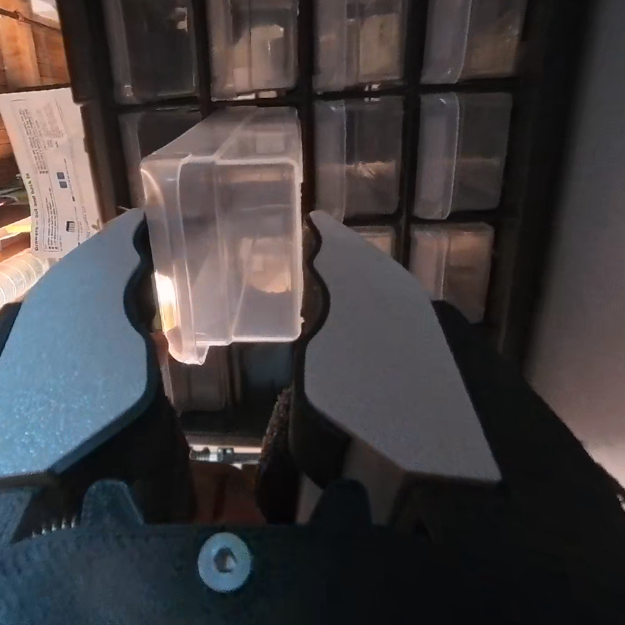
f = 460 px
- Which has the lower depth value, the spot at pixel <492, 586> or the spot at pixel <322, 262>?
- the spot at pixel <492, 586>
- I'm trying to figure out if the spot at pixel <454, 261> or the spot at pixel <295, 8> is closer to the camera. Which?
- the spot at pixel <295, 8>
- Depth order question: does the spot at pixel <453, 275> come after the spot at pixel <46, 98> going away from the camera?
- no
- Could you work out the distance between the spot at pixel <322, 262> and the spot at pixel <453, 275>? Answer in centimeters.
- approx. 15 cm
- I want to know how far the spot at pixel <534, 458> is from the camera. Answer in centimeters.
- approx. 7 cm
